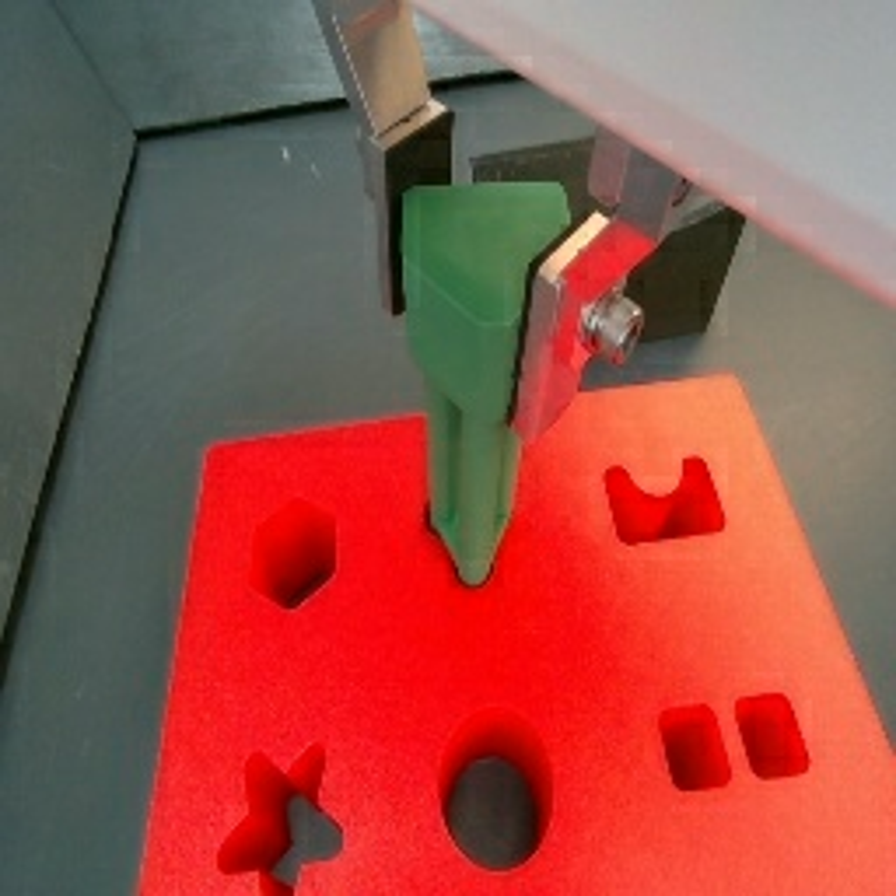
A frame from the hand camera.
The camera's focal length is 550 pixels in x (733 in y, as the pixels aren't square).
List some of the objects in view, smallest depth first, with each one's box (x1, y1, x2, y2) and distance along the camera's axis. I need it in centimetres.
1. red shape sorting board: [140, 378, 896, 896]; 18.6 cm
2. black block: [472, 140, 746, 340]; 29.5 cm

